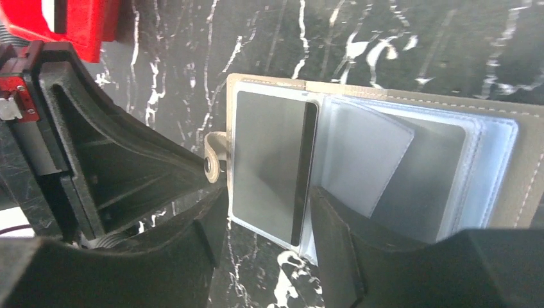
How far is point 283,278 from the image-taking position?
0.192 m

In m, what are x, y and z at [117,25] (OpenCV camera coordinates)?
(-0.154, -0.130, 0.273)

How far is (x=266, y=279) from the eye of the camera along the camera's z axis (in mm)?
204

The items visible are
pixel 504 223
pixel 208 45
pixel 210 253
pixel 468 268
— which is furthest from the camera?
pixel 208 45

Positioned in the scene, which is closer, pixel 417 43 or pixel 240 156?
pixel 417 43

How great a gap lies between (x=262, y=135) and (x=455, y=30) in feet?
0.327

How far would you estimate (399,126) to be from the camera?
114 mm

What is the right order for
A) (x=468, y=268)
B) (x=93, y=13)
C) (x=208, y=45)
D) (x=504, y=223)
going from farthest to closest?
(x=93, y=13)
(x=208, y=45)
(x=504, y=223)
(x=468, y=268)

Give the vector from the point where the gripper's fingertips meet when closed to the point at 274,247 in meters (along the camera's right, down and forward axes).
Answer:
(0.003, 0.044, 0.043)

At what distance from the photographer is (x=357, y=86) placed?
0.133 metres

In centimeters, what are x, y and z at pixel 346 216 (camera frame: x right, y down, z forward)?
(2.6, 2.1, 9.9)

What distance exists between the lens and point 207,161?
178mm

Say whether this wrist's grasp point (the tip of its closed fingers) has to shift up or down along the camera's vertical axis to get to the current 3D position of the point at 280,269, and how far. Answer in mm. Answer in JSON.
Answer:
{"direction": "down", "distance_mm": 59}

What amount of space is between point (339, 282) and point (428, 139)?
0.214 ft

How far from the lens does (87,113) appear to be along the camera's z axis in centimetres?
12.8

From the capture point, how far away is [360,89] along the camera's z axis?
13.3cm

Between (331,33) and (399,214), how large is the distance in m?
0.091

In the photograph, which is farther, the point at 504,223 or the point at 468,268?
the point at 504,223

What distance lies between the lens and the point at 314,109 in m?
0.136

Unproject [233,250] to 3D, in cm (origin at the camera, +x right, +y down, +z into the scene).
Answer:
(-3.2, 7.5, 22.4)

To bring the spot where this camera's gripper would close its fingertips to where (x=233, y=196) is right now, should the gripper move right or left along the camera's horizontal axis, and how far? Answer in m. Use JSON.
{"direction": "left", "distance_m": 0.024}

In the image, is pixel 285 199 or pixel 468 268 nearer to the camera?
pixel 468 268

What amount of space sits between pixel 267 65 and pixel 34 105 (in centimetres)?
11.4

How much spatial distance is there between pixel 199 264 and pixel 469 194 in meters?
0.105

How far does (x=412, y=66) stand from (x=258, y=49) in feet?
0.289

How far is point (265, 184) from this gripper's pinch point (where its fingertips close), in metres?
0.016

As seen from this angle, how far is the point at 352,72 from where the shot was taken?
0.134 m
